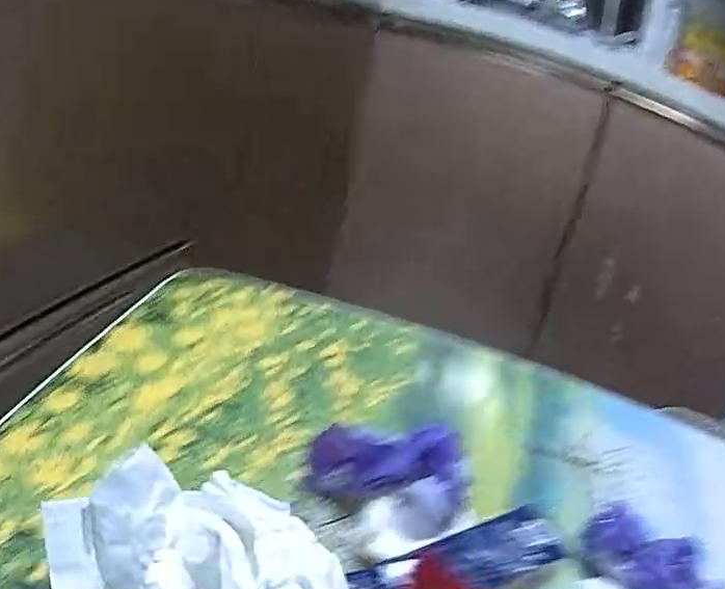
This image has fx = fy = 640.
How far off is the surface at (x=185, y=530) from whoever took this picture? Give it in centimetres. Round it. 14
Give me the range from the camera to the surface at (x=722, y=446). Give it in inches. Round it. 21
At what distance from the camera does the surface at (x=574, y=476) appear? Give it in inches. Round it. 17
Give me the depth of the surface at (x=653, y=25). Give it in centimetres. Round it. 146
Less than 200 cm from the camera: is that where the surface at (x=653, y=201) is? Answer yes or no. Yes
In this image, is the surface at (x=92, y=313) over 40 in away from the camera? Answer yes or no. No
